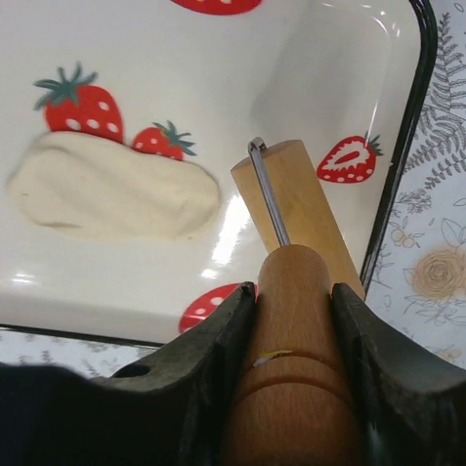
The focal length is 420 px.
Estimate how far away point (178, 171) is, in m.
0.271
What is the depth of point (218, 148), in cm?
26.7
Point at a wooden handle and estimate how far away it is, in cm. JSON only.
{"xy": [293, 429], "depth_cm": 7.9}
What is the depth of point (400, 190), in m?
0.286
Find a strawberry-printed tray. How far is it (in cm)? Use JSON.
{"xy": [178, 77], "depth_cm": 24.8}
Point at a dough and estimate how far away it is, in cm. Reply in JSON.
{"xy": [98, 190], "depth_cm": 27.4}
